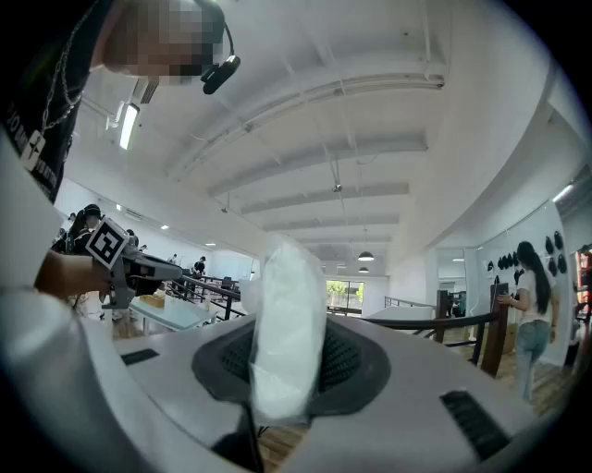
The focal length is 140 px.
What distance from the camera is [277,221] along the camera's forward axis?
18.784 ft

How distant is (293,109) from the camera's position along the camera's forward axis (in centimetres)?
153.2

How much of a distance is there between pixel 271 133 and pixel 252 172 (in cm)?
121.6

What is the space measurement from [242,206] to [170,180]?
8.374 feet

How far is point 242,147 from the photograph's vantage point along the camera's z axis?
95.01 inches

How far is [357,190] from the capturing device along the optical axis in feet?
11.235

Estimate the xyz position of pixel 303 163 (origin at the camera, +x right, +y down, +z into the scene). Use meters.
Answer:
(0.148, -1.521, 2.653)

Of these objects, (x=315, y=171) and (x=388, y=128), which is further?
(x=315, y=171)

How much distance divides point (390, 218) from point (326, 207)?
2.336 meters

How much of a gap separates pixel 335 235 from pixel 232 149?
500.4 centimetres

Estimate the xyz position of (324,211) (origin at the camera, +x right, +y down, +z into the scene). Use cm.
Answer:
(93.9, -92.9, 465.4)

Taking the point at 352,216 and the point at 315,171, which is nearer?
the point at 315,171

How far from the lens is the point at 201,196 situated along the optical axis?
3.927 m

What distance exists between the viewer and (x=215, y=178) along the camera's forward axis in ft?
10.946

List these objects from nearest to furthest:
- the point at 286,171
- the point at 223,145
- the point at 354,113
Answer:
the point at 354,113 < the point at 223,145 < the point at 286,171

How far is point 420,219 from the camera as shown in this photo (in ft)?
8.285

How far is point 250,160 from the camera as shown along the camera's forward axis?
276.7 centimetres

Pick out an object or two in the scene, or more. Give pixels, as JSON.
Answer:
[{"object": "tissue pack", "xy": [286, 323]}]
